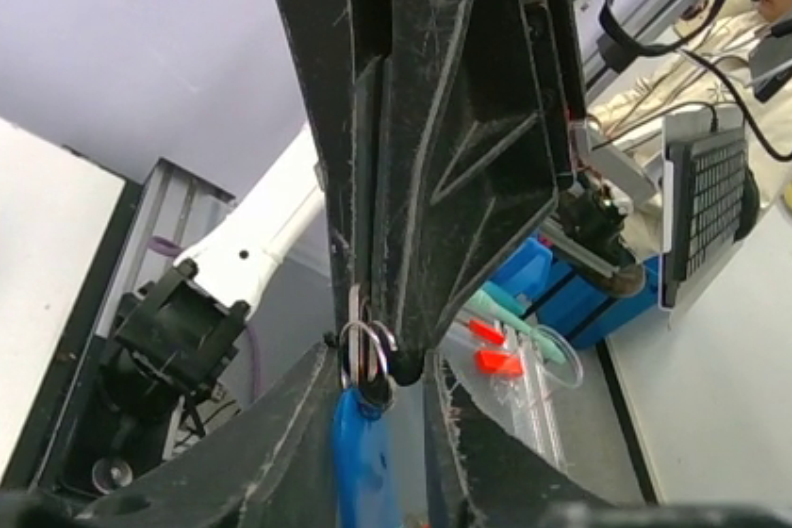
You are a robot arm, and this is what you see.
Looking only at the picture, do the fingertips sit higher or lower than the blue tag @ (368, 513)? higher
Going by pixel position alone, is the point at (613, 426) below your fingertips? yes
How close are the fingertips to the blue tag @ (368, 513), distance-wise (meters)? 0.031 m
